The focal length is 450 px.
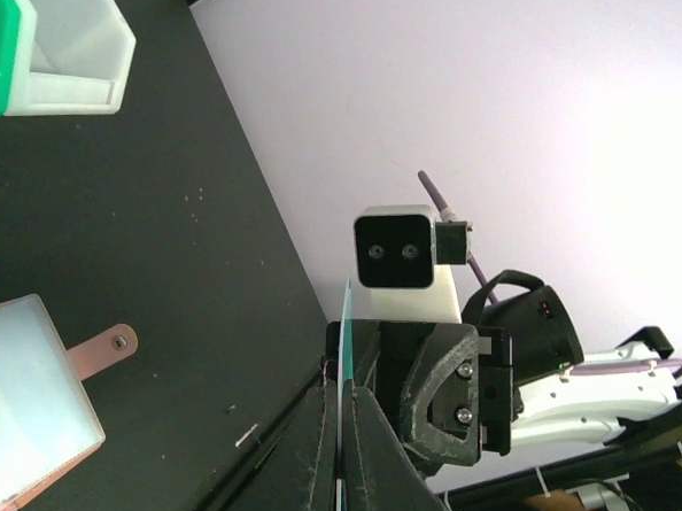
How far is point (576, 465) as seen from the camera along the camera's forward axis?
70.9 cm

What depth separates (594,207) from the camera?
68.4 cm

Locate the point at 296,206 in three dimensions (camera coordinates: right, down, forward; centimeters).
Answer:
(-7.9, -8.8, 80.5)

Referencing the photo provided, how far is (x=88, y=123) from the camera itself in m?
0.398

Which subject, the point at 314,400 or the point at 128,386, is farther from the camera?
the point at 128,386

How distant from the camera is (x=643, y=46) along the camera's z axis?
0.646m

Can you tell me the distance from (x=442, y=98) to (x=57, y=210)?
0.594 meters

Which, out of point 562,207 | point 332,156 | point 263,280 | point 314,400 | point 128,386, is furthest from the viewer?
point 332,156

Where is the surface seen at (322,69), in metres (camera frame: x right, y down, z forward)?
(-0.033, -0.322, 0.777)

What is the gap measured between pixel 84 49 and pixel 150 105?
132mm

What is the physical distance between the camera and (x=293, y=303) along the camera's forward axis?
0.649 m

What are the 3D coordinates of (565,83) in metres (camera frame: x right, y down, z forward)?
(0.340, -0.261, 0.680)

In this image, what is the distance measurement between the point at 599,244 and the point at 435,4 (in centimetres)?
45.9

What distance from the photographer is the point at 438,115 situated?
2.413 feet

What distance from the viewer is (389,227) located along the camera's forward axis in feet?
0.777

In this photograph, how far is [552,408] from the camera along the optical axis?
375 mm

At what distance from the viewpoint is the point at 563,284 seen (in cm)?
70.0

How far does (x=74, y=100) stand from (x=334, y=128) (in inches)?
19.35

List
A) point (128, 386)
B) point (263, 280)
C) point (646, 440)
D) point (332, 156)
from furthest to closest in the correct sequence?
point (332, 156) → point (263, 280) → point (646, 440) → point (128, 386)

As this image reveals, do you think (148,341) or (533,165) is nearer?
(148,341)

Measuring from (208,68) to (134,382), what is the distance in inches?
21.73

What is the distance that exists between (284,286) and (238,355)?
185 millimetres

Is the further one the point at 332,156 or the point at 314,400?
the point at 332,156
